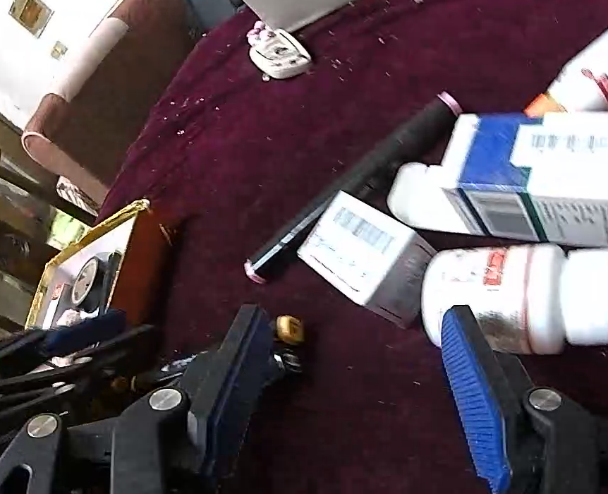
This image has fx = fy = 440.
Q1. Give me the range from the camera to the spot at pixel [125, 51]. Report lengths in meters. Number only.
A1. 1.418

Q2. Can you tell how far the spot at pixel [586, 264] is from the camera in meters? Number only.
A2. 0.105

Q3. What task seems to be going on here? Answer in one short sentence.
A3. A gripper seems to be reaching over a cluttered surface to pick up or sort small items.

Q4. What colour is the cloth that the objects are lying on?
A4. Dark maroon

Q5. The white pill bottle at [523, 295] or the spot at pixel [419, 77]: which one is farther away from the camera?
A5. spot at pixel [419, 77]

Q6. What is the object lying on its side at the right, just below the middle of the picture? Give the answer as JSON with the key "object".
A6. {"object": "bottle"}

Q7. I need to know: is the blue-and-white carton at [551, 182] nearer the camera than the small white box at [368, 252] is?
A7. Yes.

